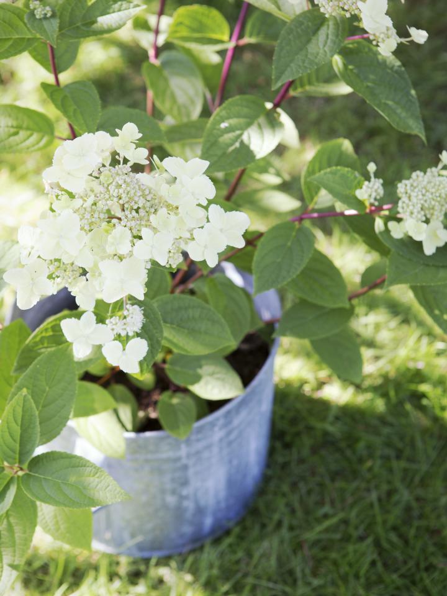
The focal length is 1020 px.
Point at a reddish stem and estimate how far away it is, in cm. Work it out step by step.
Pixel: (342, 213)
Endpoints: (291, 218), (393, 205)
Apparent size = sqrt((393 - 291)^2 + (218 - 205)^2) = 103 px
Real size ≈ 9.7 cm
Depth = focal length * real size / apparent size = 1020 * 9.7 / 103 = 96.1 cm
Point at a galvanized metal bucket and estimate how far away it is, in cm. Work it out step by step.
Pixel: (186, 469)
Endpoints: (112, 551), (278, 298)
Apparent size = sqrt((278 - 112)^2 + (551 - 298)^2) = 303 px
Real size ≈ 35.3 cm
Depth = focal length * real size / apparent size = 1020 * 35.3 / 303 = 118.8 cm
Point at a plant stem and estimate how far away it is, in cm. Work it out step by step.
Pixel: (295, 220)
Endpoints: (176, 285), (392, 203)
Apparent size = sqrt((392 - 176)^2 + (285 - 203)^2) = 231 px
Real size ≈ 22.2 cm
Depth = focal length * real size / apparent size = 1020 * 22.2 / 231 = 98.0 cm
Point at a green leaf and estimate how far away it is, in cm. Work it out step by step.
Pixel: (69, 482)
Endpoints: (23, 475), (128, 495)
Apparent size = sqrt((128 - 23)^2 + (495 - 475)^2) = 107 px
Real size ≈ 9.1 cm
Depth = focal length * real size / apparent size = 1020 * 9.1 / 107 = 86.7 cm
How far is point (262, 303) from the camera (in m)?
1.248
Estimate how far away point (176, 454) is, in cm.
110.3
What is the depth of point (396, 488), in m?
1.356
